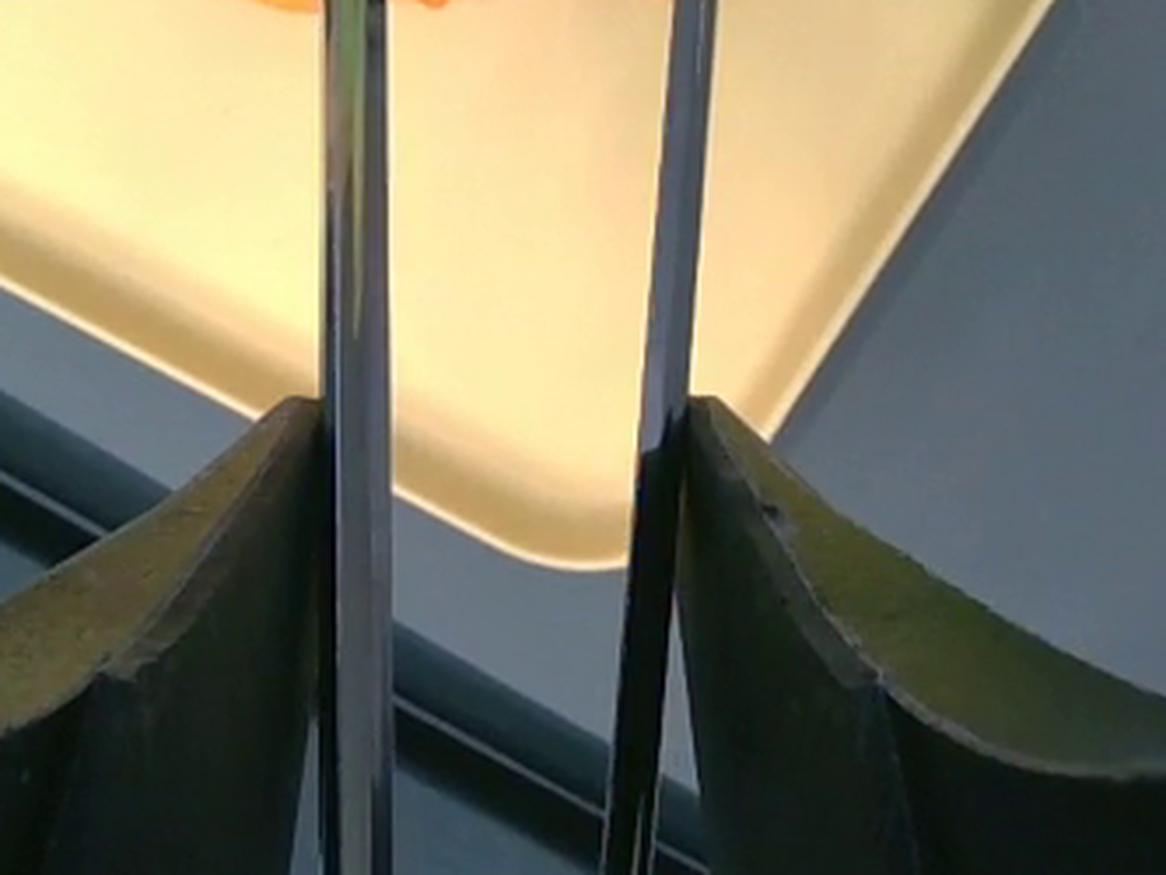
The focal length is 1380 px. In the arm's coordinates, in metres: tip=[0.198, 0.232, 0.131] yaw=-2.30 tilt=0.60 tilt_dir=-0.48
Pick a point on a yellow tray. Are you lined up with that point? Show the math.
Yellow tray: at (82, 120)
Spot straight below the gripper: (612, 171)
Gap right in the picture ≈ -0.108 m
Gap up in the picture ≈ 0.005 m
Picture right, in the arm's axes = (cos(yaw), sin(yaw)) = (cos(-2.30), sin(-2.30)) = (-0.666, -0.746)
Picture up, in the arm's axes = (-sin(yaw), cos(yaw)) = (0.746, -0.666)
Move = gap right × picture right + gap up × picture up = -0.108 × (-0.666, -0.746) + 0.005 × (0.746, -0.666) = (0.076, 0.077) m
Target = tip + move = (0.198, 0.232) + (0.076, 0.077) = (0.274, 0.309) m
Distance to move = √(0.076² + 0.077²) = 0.108 m
Lined up (within 0.02 m)? 0.108 ≥ 0.02, so no
